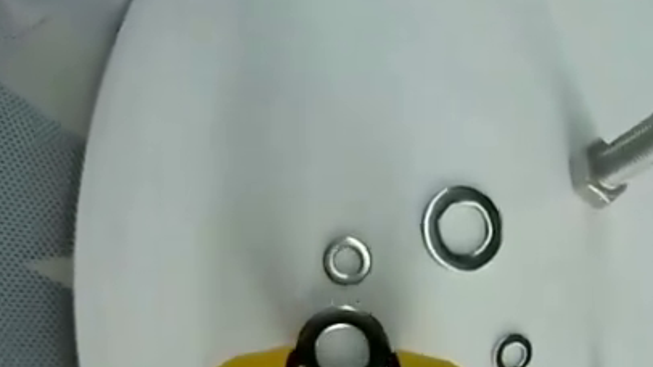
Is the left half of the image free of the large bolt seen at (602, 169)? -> yes
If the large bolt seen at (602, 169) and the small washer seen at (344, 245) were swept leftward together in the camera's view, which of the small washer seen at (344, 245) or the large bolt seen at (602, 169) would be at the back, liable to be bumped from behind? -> the large bolt
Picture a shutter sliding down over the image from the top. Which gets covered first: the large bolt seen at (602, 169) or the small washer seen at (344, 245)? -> the large bolt
